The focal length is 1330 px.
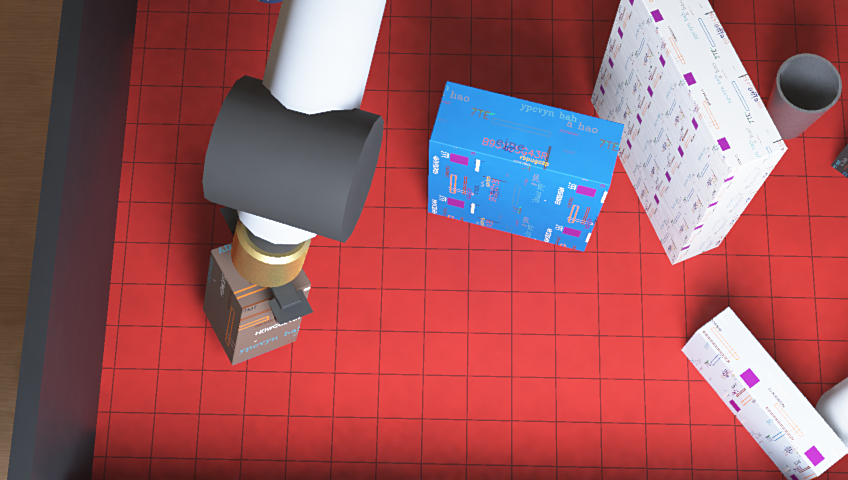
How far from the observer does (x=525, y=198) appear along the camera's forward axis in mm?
1298

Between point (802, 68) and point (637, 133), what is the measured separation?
0.201 metres

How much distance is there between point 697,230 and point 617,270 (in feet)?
0.415

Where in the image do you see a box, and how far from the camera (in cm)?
[763,398], 126.8 cm

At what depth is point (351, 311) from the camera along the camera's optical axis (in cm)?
138.1

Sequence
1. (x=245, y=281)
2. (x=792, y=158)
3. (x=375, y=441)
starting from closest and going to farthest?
(x=245, y=281) → (x=375, y=441) → (x=792, y=158)

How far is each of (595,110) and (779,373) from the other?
357 mm

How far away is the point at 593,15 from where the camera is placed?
1.487 m

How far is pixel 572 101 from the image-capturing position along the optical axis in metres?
1.455

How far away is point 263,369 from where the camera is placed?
1362mm

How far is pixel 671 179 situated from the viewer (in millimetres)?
1293

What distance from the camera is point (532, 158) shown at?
3.994 feet

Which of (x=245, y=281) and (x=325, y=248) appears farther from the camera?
(x=325, y=248)

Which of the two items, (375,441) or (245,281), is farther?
(375,441)

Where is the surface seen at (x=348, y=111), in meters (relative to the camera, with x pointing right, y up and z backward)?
(-0.061, 0.104, -1.077)

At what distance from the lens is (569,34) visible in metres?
1.480

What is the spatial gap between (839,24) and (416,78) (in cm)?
47.8

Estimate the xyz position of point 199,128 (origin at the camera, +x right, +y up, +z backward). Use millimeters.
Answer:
(-244, 121, -1444)
